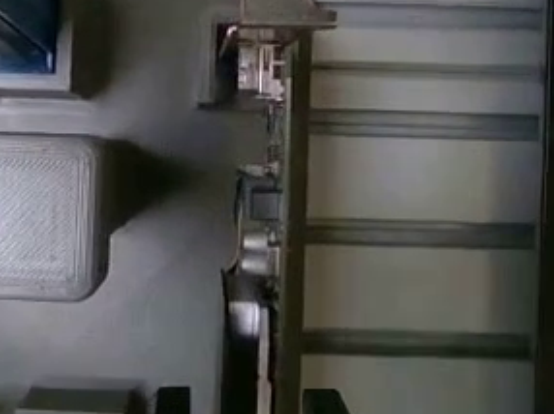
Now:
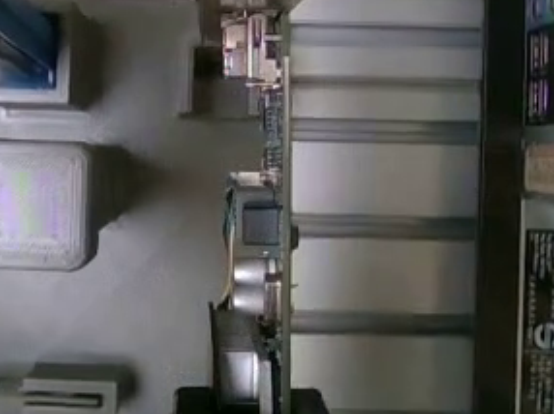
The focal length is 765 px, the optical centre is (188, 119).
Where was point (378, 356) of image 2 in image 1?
[421, 381]
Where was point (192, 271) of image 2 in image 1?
[210, 284]
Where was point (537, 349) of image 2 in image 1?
out of view
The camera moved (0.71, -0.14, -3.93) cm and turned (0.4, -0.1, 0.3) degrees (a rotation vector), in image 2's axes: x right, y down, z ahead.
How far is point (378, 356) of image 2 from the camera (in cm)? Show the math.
In image 1: (421, 381)
Lens distortion: small
Without the rotation = (421, 381) rotated by (-0.4, 0.1, -0.3) degrees = (424, 386)
Parallax in x = 424 − 378 = 46 px
Pixels from centre = 424 − 188 = 236 px
Depth = (focal length × move right − pixels from centre × move ahead) ÷ parallax = (765 × 0.71 − 236 × (-3.93)) ÷ 46 = (543.15 − (-927.48)) ÷ 46 = 1470.63 ÷ 46 = 32.0 cm
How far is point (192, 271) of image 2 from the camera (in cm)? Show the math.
In image 1: (210, 284)
Lens distortion: small
Without the rotation = (210, 284) rotated by (-0.4, 0.1, -0.3) degrees = (212, 289)
Parallax in x = 212 − 192 = 20 px
Pixels from centre = 212 − 188 = 24 px
Depth = (focal length × move right − pixels from centre × move ahead) ÷ parallax = (765 × 0.71 − 24 × (-3.93)) ÷ 20 = (543.15 − (-94.32)) ÷ 20 = 637.47 ÷ 20 = 31.9 cm
